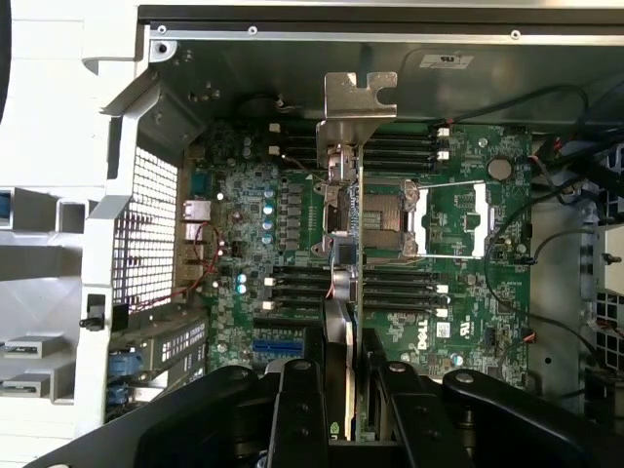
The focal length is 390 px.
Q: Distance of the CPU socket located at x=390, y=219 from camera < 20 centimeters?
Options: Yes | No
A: No
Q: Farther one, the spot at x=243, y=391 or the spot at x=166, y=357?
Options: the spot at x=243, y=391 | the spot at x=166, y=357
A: the spot at x=166, y=357
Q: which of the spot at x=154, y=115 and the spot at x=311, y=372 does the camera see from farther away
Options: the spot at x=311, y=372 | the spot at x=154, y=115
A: the spot at x=154, y=115
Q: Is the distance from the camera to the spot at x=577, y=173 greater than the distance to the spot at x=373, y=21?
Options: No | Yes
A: Yes
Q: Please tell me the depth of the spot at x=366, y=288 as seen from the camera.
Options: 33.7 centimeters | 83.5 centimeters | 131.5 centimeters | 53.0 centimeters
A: 33.7 centimeters
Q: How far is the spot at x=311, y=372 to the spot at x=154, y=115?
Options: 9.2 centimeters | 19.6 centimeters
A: 19.6 centimeters
